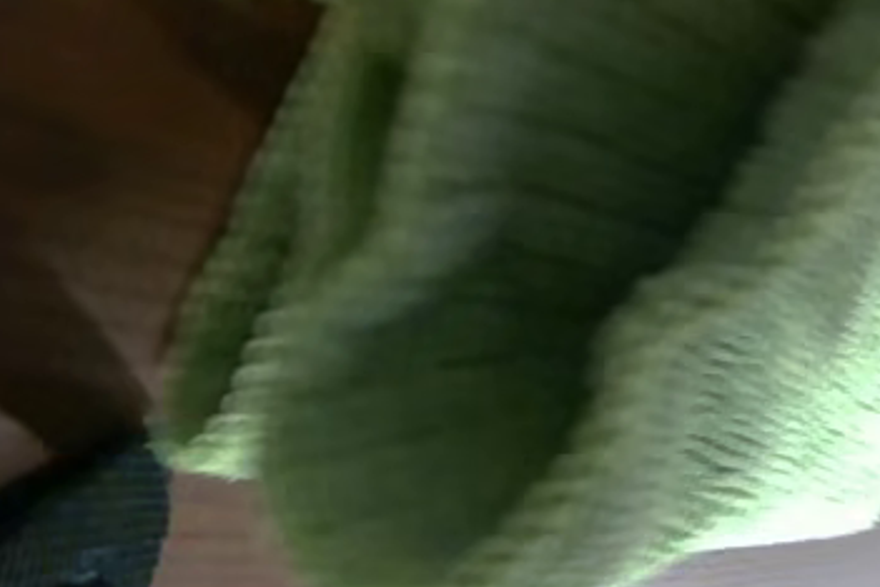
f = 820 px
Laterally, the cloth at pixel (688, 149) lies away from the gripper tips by 1.6 cm right.
